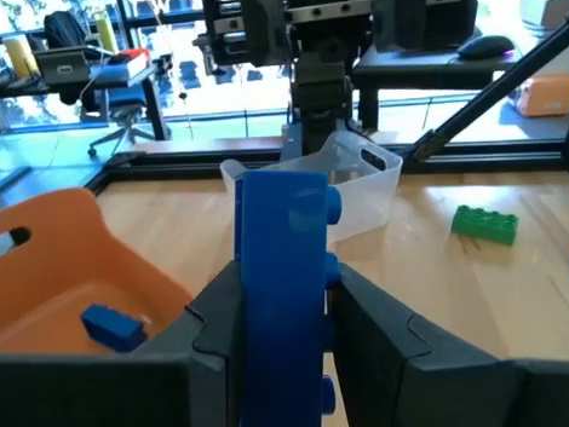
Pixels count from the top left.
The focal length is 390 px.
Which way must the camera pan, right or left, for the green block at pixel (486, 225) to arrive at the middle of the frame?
right
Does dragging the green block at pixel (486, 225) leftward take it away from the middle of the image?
no
